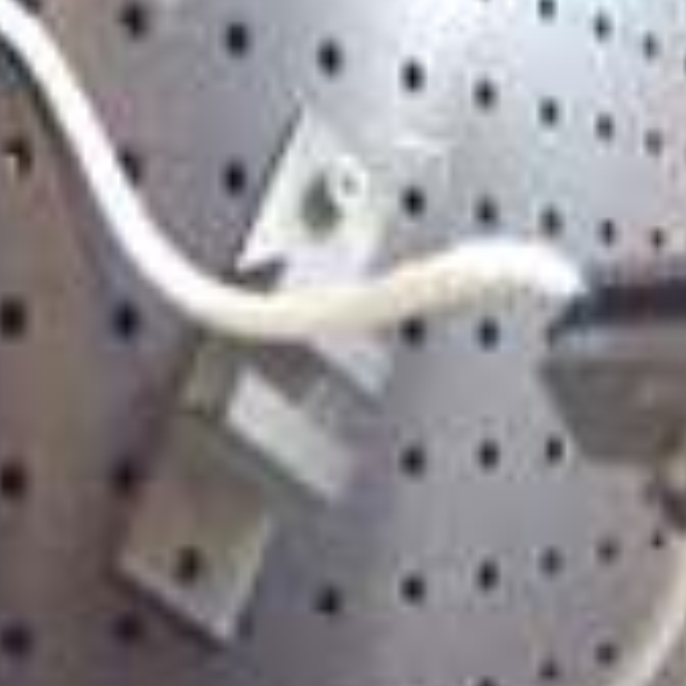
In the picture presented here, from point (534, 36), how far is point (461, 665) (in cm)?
13.1

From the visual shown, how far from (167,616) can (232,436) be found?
0.037 m

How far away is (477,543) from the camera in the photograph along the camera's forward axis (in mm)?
218

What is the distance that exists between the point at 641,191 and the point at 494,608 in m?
0.109

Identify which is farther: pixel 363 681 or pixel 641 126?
pixel 641 126

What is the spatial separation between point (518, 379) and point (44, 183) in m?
0.128

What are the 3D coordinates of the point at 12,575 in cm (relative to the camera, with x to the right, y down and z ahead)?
(-6.5, 3.4, 15.8)

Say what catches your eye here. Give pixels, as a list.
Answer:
- cable (363,314)

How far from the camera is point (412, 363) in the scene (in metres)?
0.208

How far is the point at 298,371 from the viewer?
0.172 m

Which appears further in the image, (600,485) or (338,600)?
(600,485)

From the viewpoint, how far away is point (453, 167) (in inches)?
8.51

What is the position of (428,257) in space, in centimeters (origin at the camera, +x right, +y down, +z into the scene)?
(2.1, -1.6, 21.2)

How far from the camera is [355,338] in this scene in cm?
16.8

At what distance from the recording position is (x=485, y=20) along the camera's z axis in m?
0.224

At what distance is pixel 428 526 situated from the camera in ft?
0.689

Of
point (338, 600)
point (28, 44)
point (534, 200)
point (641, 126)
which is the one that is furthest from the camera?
point (641, 126)

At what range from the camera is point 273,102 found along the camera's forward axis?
0.623 ft
